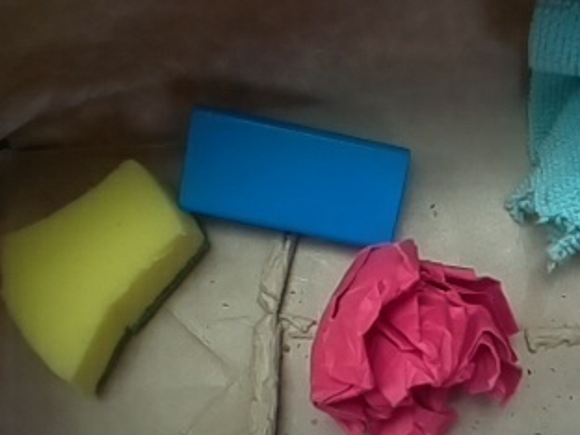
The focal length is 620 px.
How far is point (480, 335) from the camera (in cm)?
14.3
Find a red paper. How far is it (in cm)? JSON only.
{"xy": [415, 331], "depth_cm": 13.7}
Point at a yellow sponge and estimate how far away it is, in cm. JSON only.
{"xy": [84, 272], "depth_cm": 16.3}
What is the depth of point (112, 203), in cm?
16.4
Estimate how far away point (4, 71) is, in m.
0.151
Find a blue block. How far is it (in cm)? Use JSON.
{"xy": [263, 173], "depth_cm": 16.8}
